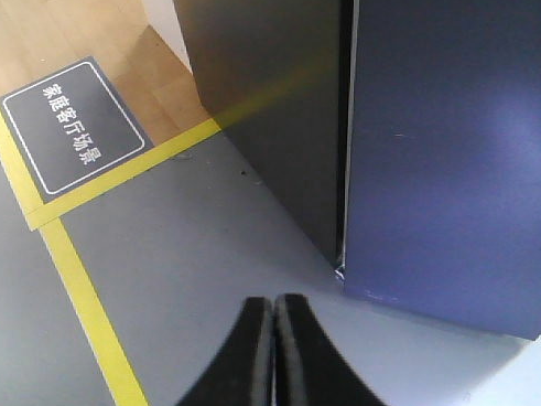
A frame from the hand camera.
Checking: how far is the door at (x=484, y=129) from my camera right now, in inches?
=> 23.2
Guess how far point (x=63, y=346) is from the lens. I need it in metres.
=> 1.079
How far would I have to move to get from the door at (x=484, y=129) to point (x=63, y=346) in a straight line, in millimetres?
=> 887
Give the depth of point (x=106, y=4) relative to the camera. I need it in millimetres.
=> 1549
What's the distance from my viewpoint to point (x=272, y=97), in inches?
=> 34.2
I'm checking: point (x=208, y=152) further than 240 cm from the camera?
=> no
